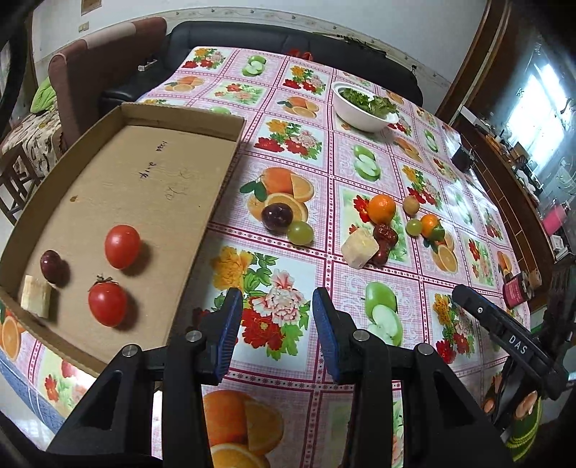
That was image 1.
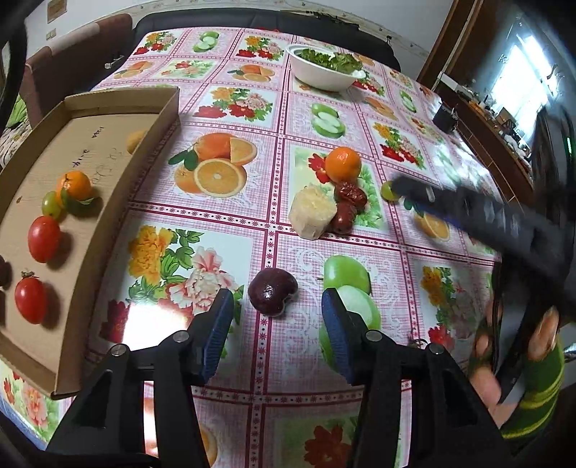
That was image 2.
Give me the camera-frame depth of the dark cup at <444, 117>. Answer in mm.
Roughly 375 mm.
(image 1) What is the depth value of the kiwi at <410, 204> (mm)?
Roughly 266 mm.
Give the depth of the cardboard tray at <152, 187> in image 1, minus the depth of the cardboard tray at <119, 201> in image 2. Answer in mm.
75 mm.
